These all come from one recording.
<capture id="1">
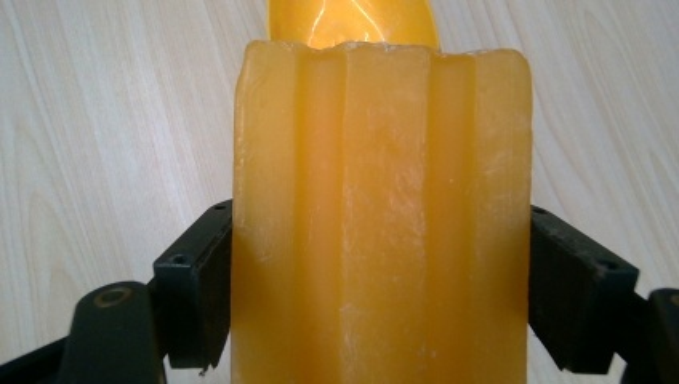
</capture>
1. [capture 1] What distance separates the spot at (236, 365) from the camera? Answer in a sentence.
The camera is separated from the spot at (236, 365) by 76 mm.
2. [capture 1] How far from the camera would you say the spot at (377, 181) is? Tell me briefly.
The spot at (377, 181) is at a depth of 73 mm.
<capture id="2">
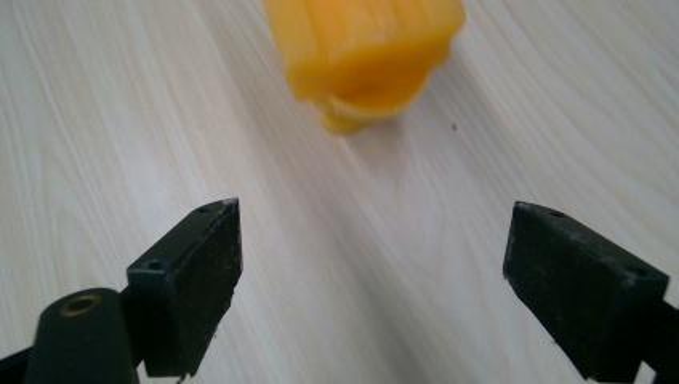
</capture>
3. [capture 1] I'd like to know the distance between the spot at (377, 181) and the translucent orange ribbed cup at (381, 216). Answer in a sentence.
The distance separating the spot at (377, 181) and the translucent orange ribbed cup at (381, 216) is roughly 7 mm.
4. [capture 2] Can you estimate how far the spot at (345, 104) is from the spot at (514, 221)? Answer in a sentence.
The segment joining the spot at (514, 221) and the spot at (345, 104) has a length of 92 mm.
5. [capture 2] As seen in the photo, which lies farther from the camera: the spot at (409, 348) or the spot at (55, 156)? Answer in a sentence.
Depth comparison of the spot at (409, 348) and the spot at (55, 156): the farther is the spot at (55, 156).
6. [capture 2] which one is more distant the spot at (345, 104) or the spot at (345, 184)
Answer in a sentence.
As for the spot at (345, 104) and the spot at (345, 184), the farther away is the spot at (345, 184).
